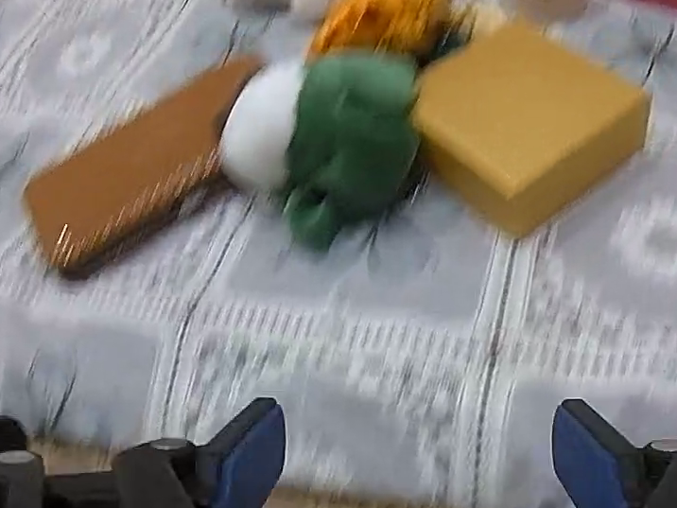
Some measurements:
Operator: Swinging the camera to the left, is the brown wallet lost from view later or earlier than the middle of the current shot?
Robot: later
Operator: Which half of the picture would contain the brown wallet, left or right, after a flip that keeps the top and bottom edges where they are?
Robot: right
